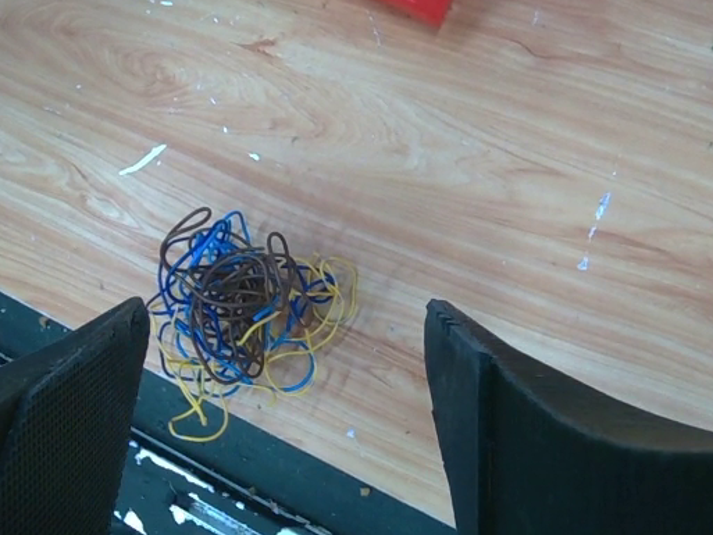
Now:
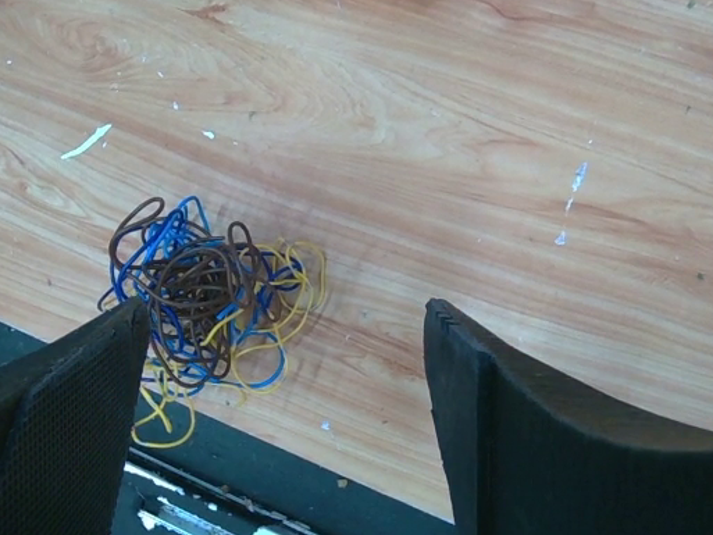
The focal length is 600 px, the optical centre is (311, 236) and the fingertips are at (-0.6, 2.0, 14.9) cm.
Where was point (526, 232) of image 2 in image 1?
[549, 257]
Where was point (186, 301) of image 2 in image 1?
[226, 304]
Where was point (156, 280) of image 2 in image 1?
[200, 282]
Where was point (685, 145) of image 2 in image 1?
[708, 179]
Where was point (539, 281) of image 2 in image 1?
[562, 304]
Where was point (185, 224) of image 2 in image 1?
[228, 235]
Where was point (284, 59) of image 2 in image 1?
[326, 89]
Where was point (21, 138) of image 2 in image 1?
[85, 155]
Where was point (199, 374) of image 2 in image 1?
[234, 375]
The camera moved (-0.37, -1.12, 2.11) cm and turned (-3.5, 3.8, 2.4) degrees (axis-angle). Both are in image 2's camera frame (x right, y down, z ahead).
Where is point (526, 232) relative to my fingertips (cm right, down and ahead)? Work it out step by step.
Match in image 1: (549, 257)
Lens distortion: small
Corrected for the turn = (549, 257) rotated by (3.5, -3.8, -2.4) degrees = (504, 211)
Disparity in x = 504 - 526 = -22 px
Pixels from centre = 504 - 311 = 193 px
Depth = (focal length · move right - pixels from centre · move ahead) / disparity = (600 · (-0.37) - 193 · 2.11) / (-22) = (-222 - 407.23) / (-22) = -629.23 / (-22) = 28.6 cm
Right of the camera = (x - centre x) · depth / focal length = (526 - 311) · 28.6 / 600 = 10.2 cm
Down from the camera = (y - centre y) · depth / focal length = (232 - 236) · 28.6 / 600 = -0.2 cm
Offset = (right, down, depth) - fingertips = (10.2, -0.2, 28.6) - (-0.6, 2.0, 14.9) = (10.8, -2.2, 13.7) cm
Between the fingers? no
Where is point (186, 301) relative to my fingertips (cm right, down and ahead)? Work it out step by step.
Match in image 1: (226, 304)
Lens distortion: small
Corrected for the turn = (226, 304) rotated by (3.5, -3.8, -2.4) degrees = (188, 272)
Disparity in y = 272 - 301 = -29 px
Pixels from centre = 272 - 236 = 36 px
Depth = (focal length · move down - pixels from centre · move ahead) / disparity = (600 · (-1.12) - 36 · 2.11) / (-29) = (-672 - 75.96) / (-29) = -747.96 / (-29) = 25.8 cm
Right of the camera = (x - centre x) · depth / focal length = (186 - 311) · 25.8 / 600 = -5.4 cm
Down from the camera = (y - centre y) · depth / focal length = (301 - 236) · 25.8 / 600 = 2.8 cm
Offset = (right, down, depth) - fingertips = (-5.4, 2.8, 25.8) - (-0.6, 2.0, 14.9) = (-4.8, 0.8, 10.9) cm
Between the fingers? no
